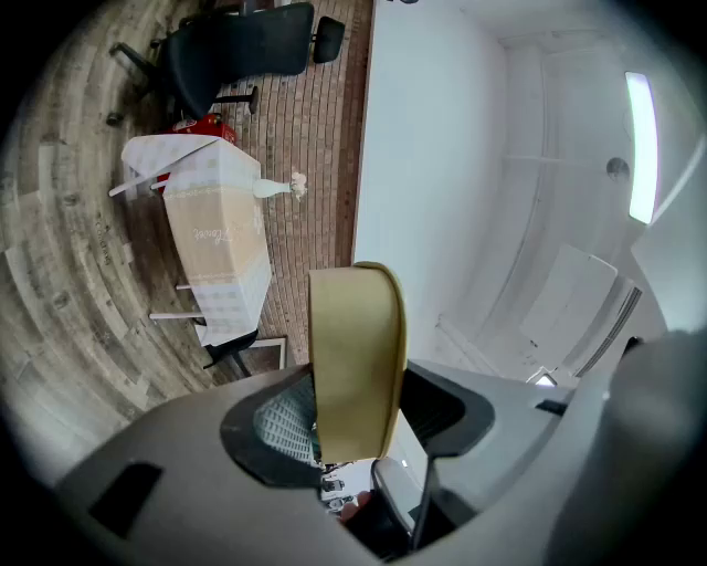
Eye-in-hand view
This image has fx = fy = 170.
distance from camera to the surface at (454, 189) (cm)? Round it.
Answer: It's roughly 135 cm from the lens.
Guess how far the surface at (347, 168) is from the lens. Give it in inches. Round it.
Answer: Estimated at 46 in.
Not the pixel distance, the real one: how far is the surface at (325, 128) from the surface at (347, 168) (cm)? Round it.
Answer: I'd say 35 cm.
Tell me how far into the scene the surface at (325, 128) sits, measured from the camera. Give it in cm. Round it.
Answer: The depth is 98 cm.
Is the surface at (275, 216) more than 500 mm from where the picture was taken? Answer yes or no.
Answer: yes
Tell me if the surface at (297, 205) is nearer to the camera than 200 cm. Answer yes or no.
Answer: yes
